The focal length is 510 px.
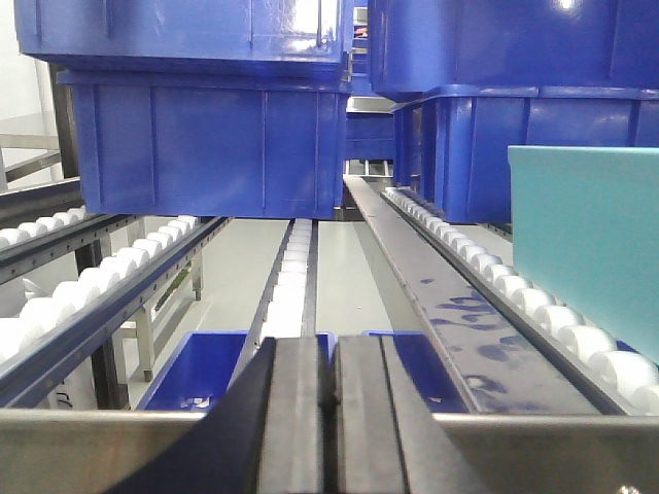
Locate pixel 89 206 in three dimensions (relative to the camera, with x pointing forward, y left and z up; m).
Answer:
(0.656, 0.294, 0.023)

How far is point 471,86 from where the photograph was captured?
23.57 inches

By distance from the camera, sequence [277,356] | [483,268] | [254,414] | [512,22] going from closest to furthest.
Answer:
[254,414]
[277,356]
[483,268]
[512,22]

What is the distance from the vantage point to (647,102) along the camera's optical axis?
23.70 inches

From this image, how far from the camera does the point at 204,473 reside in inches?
2.54

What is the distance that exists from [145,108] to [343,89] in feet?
0.794

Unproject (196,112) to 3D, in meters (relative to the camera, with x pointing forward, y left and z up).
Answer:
(0.623, 0.149, 0.137)

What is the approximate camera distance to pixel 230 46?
53.3cm

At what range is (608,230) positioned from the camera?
30.0cm

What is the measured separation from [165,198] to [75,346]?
1.159ft

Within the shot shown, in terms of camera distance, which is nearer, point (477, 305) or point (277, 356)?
point (277, 356)

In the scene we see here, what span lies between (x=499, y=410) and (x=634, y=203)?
15.3cm

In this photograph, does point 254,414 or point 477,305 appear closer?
point 254,414

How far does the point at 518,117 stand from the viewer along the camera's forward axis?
0.605 metres

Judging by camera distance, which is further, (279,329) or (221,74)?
(221,74)

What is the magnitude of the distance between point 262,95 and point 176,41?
4.59 inches

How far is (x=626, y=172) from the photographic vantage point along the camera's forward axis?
0.285m

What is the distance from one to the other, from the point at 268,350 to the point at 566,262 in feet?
0.986

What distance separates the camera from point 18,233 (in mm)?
540

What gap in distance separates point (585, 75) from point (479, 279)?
1.507 ft

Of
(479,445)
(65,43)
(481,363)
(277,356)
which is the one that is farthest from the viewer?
(65,43)

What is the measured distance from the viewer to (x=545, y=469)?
16.4 cm

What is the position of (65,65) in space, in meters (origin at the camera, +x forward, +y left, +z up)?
(0.580, 0.286, 0.180)
